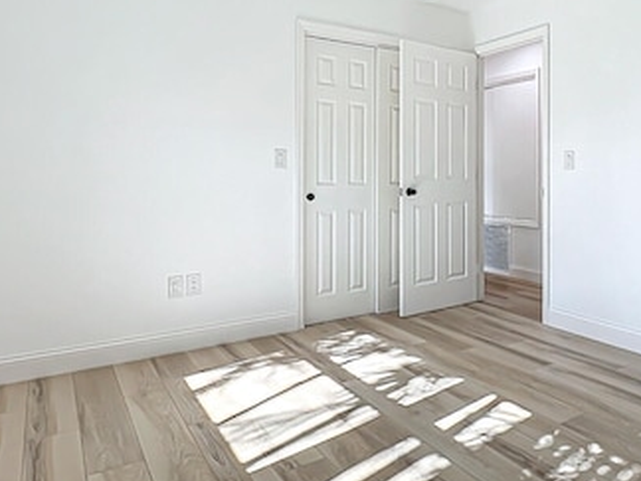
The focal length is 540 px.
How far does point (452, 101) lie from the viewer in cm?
429

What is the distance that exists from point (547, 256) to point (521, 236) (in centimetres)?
227

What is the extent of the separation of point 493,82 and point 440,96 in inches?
88.5

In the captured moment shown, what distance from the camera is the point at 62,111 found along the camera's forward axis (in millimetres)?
3334

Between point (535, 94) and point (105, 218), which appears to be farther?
point (535, 94)

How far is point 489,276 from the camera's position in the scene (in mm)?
6024

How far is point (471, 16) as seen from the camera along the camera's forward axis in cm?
443

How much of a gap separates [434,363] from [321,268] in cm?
128

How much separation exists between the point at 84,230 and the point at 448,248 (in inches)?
101

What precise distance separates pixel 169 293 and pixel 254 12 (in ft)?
6.25

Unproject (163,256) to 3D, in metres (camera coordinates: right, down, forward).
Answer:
(-0.91, 0.08, 3.64)

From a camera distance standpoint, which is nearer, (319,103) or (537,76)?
(319,103)

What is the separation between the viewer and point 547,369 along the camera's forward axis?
9.75 feet

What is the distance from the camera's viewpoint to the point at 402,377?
119 inches

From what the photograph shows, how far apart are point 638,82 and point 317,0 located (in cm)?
230

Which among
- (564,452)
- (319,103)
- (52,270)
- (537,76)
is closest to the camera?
(564,452)

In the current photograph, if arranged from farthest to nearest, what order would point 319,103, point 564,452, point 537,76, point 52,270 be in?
point 537,76 > point 319,103 > point 52,270 > point 564,452

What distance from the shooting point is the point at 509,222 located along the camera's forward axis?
6.04 meters

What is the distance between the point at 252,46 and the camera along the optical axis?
3.72 metres

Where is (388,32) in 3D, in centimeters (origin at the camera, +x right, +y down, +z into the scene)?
(55, -165, 415)

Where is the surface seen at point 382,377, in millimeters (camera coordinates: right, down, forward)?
(367, 737, 3033)

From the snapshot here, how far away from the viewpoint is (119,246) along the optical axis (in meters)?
3.53

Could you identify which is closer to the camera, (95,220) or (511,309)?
(95,220)
